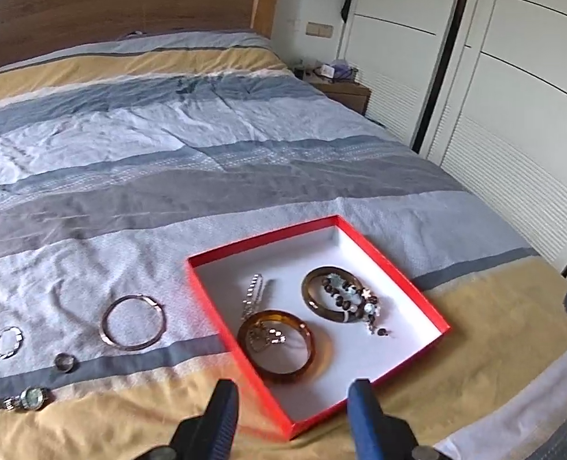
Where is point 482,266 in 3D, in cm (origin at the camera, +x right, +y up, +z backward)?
(30.5, -4.6, -48.2)

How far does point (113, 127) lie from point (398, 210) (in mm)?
644

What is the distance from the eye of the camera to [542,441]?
0.251 meters

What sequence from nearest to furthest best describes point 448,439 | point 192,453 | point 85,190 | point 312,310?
point 192,453 → point 448,439 → point 312,310 → point 85,190

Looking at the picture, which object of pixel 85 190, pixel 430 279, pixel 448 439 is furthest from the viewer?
pixel 85 190

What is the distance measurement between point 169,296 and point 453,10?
1.628 meters

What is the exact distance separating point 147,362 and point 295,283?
18.7 centimetres

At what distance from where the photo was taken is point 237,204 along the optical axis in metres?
0.511

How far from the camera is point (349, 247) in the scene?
44.8 cm

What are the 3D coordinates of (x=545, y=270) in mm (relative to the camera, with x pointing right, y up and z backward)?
(476, -52, -517)

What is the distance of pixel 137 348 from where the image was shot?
307 millimetres

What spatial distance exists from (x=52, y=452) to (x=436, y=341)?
0.375 meters

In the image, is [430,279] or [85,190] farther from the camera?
[85,190]

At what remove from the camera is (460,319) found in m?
0.385

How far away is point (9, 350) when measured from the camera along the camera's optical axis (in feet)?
0.874

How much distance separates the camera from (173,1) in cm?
143.7

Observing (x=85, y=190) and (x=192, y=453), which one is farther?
(x=85, y=190)

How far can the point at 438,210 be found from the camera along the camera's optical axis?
59.6 centimetres

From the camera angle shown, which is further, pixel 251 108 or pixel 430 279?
pixel 251 108

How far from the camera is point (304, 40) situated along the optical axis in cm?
191.2

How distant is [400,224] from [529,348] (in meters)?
0.266

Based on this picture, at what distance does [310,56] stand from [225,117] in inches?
56.29

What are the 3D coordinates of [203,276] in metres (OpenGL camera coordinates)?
(-0.087, -0.049, -0.376)
